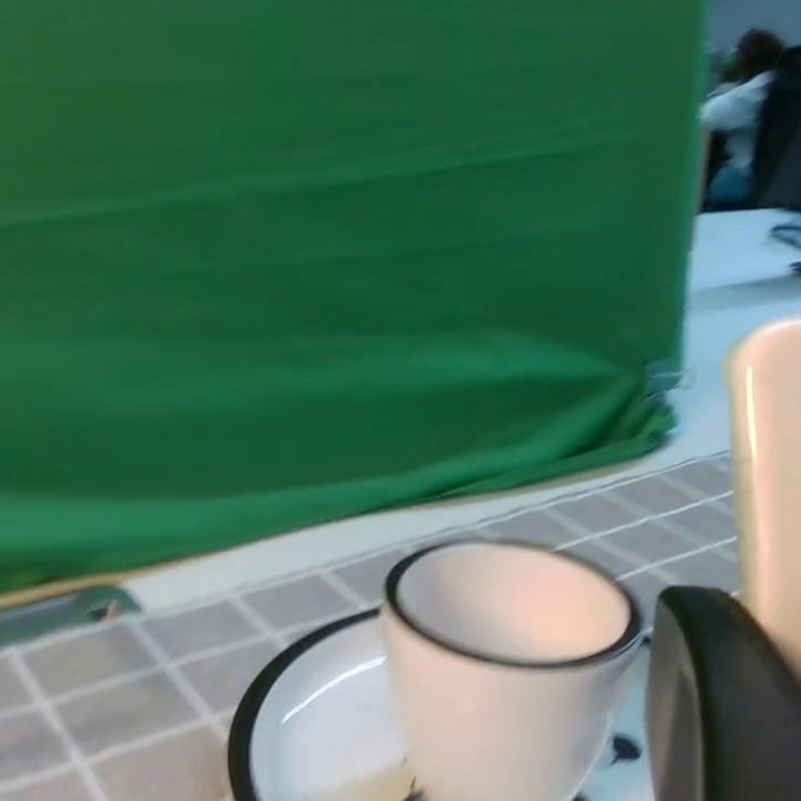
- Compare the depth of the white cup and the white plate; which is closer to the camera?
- The white cup sits closer.
